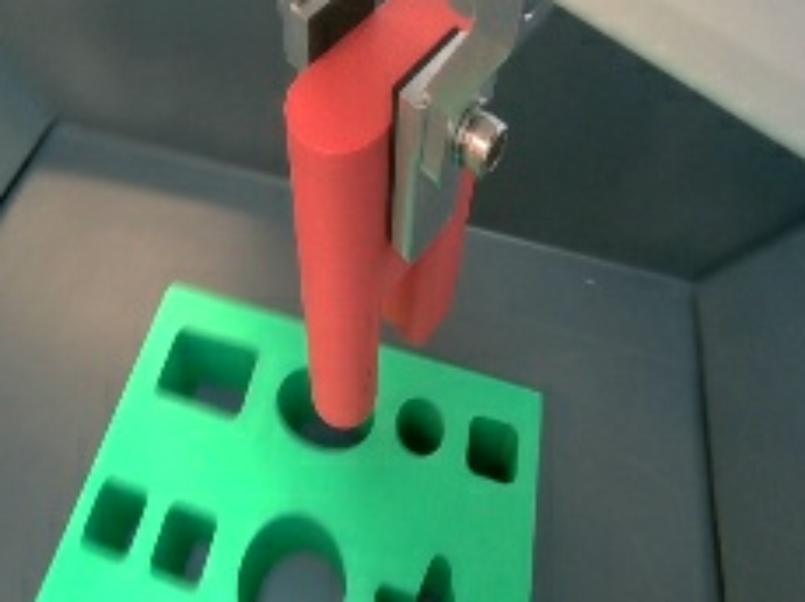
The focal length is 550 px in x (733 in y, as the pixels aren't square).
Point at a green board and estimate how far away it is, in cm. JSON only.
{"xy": [215, 470], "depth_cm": 28.9}
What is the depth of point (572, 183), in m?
0.38
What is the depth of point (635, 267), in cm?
40.2
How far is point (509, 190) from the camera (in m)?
0.40
